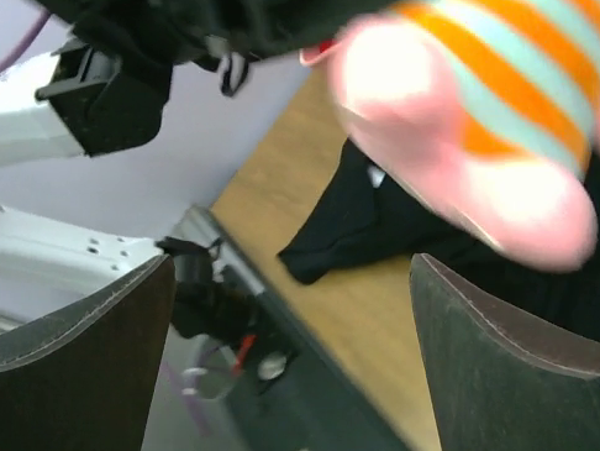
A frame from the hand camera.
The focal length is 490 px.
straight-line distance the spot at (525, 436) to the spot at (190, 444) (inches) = 22.5
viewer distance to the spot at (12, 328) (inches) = 29.0
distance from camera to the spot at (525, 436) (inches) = 2.8
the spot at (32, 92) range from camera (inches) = 12.3
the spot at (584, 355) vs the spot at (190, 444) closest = spot at (584, 355)
